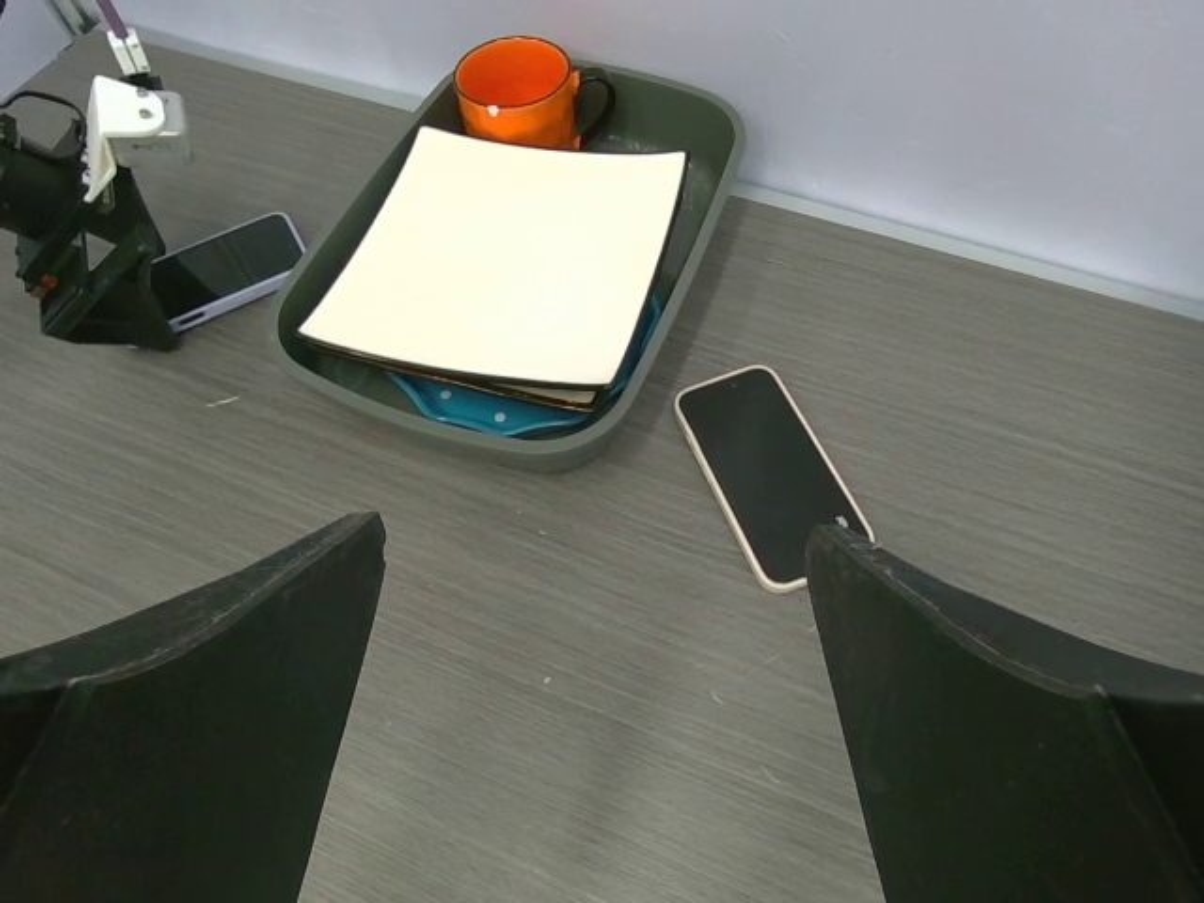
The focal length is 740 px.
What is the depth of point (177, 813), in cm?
8.0
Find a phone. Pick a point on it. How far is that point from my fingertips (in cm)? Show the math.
Where the fingertips would meet: pixel (590, 539), depth ≈ 14.9 cm
Phone: pixel (776, 480), depth ≈ 46.4 cm
Ahead = object depth − fingertip depth = 46.4 − 14.9 = 31.5 cm
Right of the fingertips ≈ 11.0 cm
Down from the fingertips ≈ 0.1 cm
Straight-line distance = √(ahead² + right² + down²) = √(31.5² + 11.0² + 0.1²) = 33.4 cm
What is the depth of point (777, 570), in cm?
43.4
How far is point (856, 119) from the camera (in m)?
0.55
